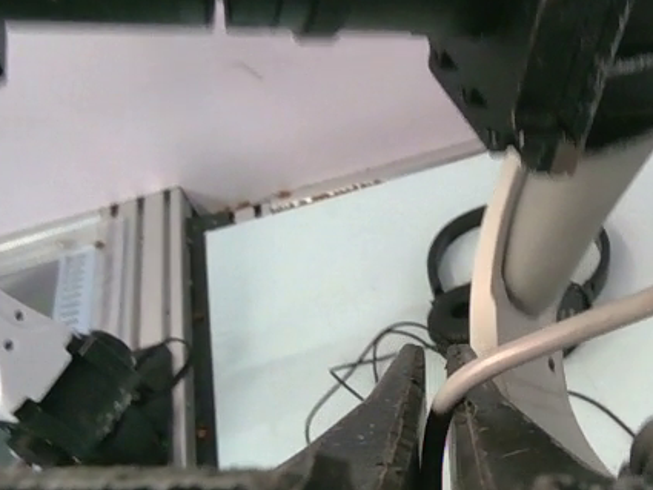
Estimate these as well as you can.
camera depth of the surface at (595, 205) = 16.8 cm
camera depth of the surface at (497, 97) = 13.9 cm
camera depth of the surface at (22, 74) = 65.6 cm
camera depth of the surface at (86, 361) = 46.0 cm
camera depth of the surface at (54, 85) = 66.8 cm
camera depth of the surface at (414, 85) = 71.1 cm
